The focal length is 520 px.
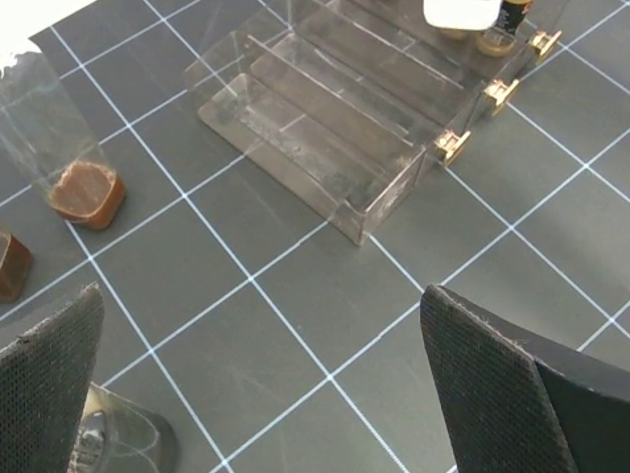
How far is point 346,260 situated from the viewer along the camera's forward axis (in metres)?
0.465

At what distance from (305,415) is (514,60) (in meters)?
0.365

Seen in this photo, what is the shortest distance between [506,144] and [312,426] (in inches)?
12.76

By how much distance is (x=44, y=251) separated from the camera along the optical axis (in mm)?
462

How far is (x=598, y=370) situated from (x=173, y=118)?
502 millimetres

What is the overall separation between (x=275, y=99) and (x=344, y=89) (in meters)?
0.073

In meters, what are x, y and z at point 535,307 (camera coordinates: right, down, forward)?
(0.184, 0.059, 0.449)

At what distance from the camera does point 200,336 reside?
432 mm

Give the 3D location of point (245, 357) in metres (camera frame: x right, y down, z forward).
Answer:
(-0.058, 0.100, 0.425)

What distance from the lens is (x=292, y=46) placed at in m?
0.573

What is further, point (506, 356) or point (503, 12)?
point (503, 12)

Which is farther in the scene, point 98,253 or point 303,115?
point 303,115

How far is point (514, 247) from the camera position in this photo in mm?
472

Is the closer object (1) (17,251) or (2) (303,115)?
(1) (17,251)

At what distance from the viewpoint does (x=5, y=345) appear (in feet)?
0.308

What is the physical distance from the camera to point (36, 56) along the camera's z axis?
0.323 m

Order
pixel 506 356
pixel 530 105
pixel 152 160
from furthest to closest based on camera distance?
pixel 530 105 > pixel 152 160 > pixel 506 356

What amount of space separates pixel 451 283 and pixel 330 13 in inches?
11.52

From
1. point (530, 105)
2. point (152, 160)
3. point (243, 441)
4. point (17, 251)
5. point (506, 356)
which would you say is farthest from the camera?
point (530, 105)

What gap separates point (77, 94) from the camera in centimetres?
54.2

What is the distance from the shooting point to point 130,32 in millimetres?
582

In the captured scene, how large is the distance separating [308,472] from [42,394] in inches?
12.71

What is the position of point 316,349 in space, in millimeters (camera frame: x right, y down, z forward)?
(0, 93, 430)
